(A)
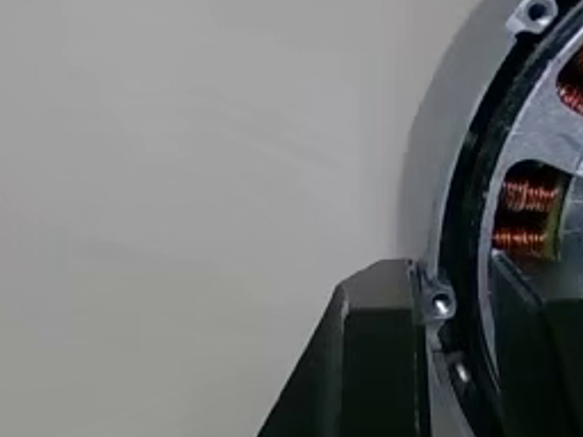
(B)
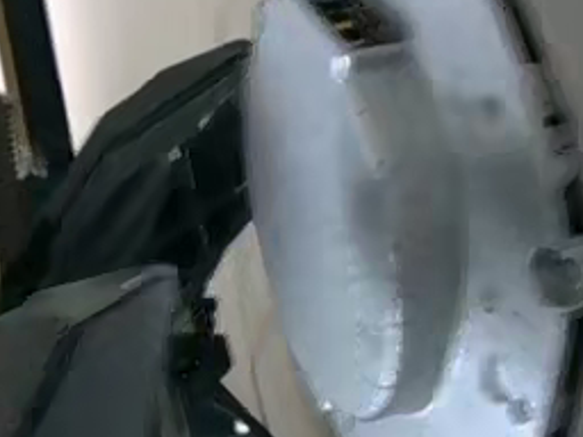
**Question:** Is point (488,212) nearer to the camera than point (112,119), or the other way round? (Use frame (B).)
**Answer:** point (488,212)

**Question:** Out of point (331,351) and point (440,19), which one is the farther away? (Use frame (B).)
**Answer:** point (331,351)

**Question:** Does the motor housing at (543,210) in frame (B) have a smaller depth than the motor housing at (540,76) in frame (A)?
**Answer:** Yes

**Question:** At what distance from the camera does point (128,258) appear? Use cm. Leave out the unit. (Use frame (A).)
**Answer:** 12.3

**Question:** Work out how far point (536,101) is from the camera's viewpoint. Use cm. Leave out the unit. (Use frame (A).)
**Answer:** 10.8

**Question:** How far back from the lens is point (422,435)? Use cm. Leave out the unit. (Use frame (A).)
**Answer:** 6.8

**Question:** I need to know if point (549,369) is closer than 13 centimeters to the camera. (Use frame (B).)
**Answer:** Yes

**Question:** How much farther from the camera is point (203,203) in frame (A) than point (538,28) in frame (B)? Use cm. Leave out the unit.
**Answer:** 4.5

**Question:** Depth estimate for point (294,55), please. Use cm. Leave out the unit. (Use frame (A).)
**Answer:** 12.4

